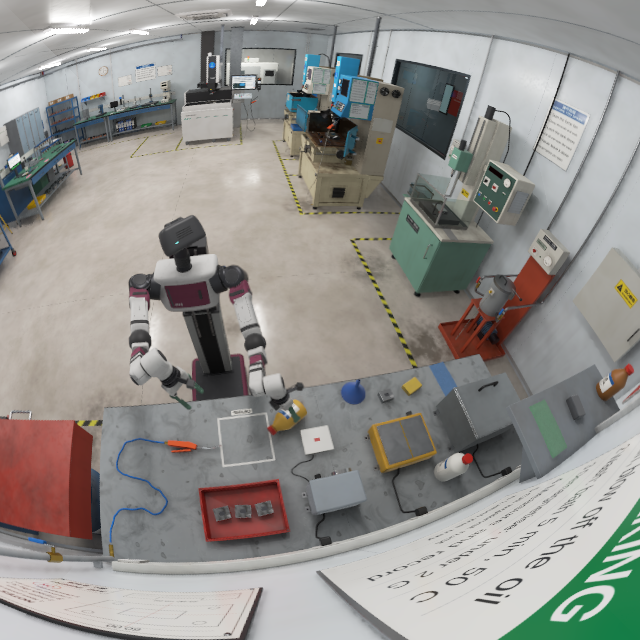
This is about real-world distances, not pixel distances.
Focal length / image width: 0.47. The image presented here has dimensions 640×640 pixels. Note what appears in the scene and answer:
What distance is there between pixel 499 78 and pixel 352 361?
3.259m

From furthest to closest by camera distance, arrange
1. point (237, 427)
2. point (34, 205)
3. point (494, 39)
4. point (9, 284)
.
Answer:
point (34, 205) → point (9, 284) → point (494, 39) → point (237, 427)

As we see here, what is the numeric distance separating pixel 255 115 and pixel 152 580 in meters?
9.908

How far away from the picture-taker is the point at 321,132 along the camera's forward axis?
396.0 cm

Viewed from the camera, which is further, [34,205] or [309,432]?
[34,205]

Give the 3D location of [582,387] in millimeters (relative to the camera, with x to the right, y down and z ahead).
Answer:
(968, 249, 800)

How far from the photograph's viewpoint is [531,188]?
74.76 inches

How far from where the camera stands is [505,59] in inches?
71.51

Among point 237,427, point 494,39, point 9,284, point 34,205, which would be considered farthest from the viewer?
point 34,205

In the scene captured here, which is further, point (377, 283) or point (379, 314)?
point (377, 283)

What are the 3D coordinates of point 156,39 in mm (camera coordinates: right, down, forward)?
(-4424, -7590, 4774)

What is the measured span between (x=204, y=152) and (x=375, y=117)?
3943 mm

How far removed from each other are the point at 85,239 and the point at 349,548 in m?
4.487

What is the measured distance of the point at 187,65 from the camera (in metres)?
5.715

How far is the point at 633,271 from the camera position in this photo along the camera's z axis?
1217 mm

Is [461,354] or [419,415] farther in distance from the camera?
[461,354]

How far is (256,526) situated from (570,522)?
1.053 m

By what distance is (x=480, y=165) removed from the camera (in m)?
2.315

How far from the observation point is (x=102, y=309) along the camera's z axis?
248.8 centimetres

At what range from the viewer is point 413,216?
2855 millimetres

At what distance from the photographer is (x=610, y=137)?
1190 millimetres

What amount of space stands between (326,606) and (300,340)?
2.337 metres

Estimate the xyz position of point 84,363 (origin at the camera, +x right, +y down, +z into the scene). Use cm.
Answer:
(-207.7, 38.4, 208.7)
